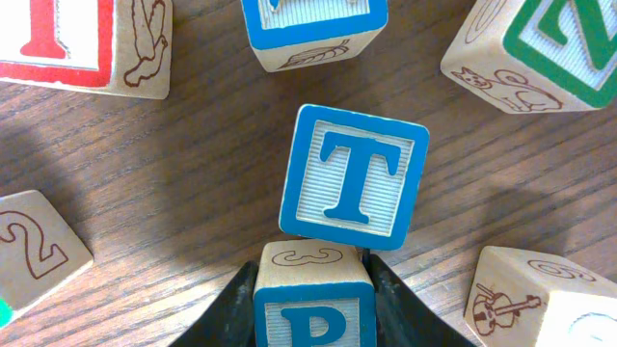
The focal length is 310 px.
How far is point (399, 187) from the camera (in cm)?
7.1
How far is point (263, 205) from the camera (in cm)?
10.1
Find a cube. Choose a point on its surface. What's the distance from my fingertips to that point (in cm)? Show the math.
Where the fingertips would meet: pixel (304, 286), depth: about 9.5 cm
Cube: pixel (313, 300), depth: about 7.5 cm
Ahead = object depth - fingertip depth = 7.5 - 9.5 = -2.0 cm
Right of the fingertips: about 0.2 cm
Down from the fingertips: about -0.4 cm
Distance = sqrt(ahead^2 + right^2 + down^2) = sqrt((-2.0)^2 + 0.2^2 + (-0.4)^2) = 2.0 cm
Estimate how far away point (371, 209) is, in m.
0.071
